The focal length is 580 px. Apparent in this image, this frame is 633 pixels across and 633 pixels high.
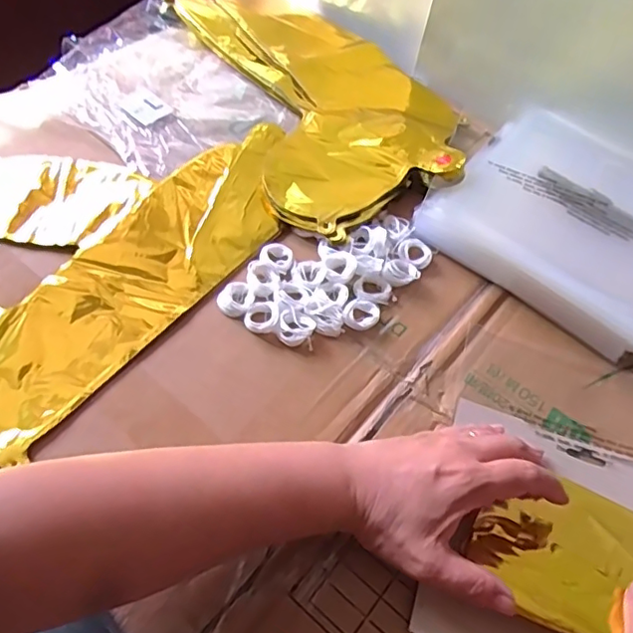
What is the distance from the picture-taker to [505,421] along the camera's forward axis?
0.43 meters

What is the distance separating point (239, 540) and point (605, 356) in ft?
1.10

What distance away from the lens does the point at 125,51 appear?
0.66 meters

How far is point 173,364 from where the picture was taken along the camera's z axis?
0.43 m

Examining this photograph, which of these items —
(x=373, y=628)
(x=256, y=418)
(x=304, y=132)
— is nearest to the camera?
(x=373, y=628)

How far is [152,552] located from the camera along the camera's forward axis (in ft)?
0.94

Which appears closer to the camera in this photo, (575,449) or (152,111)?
(575,449)

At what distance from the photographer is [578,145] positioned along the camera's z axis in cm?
59.9

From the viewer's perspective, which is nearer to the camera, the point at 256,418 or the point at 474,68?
the point at 256,418

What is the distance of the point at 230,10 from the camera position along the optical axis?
0.70 meters

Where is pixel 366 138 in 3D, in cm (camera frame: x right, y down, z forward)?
(5.0, -17.7, 58.1)

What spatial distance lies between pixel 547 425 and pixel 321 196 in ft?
0.89

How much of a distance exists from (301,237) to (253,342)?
0.12 m

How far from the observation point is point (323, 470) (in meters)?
0.33

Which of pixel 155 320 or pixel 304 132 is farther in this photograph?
pixel 304 132

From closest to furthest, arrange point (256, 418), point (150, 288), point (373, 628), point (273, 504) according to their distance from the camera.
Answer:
point (273, 504)
point (373, 628)
point (256, 418)
point (150, 288)

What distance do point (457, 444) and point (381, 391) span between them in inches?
3.59

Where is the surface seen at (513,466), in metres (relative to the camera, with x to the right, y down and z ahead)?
(0.117, 0.089, 0.345)

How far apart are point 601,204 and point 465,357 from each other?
0.722ft

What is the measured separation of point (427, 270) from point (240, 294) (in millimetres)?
167

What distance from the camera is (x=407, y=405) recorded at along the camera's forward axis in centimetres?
43.4

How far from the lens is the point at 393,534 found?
333 mm

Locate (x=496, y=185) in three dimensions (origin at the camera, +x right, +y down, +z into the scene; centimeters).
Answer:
(16.7, -12.1, 54.2)
